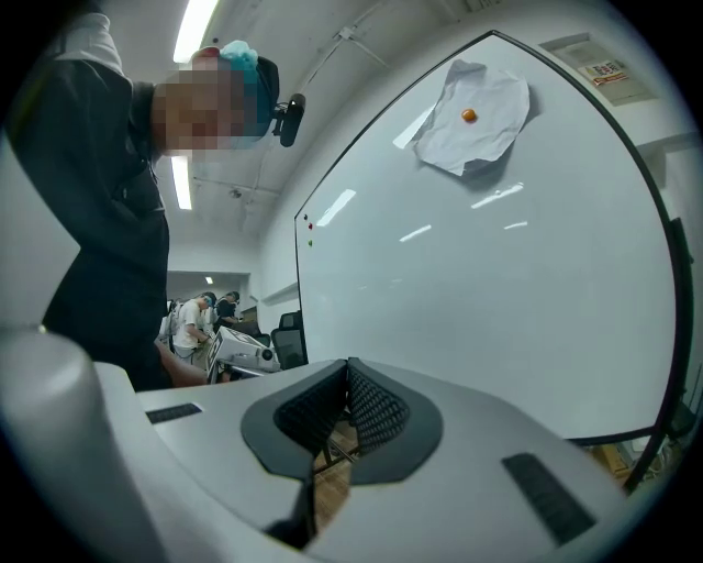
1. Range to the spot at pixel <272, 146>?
The spot at pixel <272, 146> sits about 1473 millimeters away.
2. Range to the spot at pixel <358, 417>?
The spot at pixel <358, 417> sits about 81 millimeters away.
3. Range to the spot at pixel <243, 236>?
The spot at pixel <243, 236> sits about 2915 millimeters away.
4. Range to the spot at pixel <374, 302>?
The spot at pixel <374, 302> sits about 452 millimeters away.
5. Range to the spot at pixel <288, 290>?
The spot at pixel <288, 290> sits about 2082 millimeters away.
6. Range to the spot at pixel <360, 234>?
The spot at pixel <360, 234> sits about 489 millimeters away.
